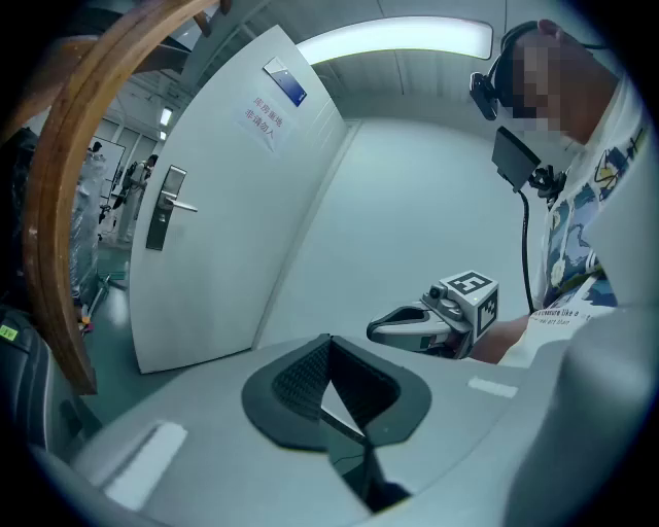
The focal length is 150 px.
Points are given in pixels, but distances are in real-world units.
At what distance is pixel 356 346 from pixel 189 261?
779 mm

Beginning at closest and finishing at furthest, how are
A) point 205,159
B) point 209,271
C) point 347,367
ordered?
point 347,367
point 205,159
point 209,271

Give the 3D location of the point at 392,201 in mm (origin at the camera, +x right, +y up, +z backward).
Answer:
(384, 355, -856)

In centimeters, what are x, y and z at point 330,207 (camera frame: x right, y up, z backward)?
(1.0, 35.0, -98.9)

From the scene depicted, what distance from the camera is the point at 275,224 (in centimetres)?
87.6

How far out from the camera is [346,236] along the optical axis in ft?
3.090

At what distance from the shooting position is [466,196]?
70.3cm

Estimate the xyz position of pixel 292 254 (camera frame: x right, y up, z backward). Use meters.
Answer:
(-0.245, 0.039, -1.053)

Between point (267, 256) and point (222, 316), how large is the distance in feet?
1.495

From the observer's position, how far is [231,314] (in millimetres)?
839

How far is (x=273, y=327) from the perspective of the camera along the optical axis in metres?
1.069

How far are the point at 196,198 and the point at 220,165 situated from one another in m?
0.168

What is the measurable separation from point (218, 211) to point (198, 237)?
144 mm

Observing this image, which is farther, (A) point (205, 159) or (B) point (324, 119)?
(B) point (324, 119)

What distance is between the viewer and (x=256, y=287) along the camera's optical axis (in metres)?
0.943

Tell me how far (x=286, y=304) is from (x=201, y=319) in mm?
545

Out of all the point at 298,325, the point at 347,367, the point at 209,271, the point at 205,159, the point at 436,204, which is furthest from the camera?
the point at 298,325

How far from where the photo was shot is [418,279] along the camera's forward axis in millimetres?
786

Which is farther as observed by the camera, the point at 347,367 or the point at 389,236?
the point at 389,236

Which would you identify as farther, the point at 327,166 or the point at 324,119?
the point at 327,166

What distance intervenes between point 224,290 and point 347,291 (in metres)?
0.703

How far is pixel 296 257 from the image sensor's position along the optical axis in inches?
41.16

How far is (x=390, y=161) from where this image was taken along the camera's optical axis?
2.857 ft
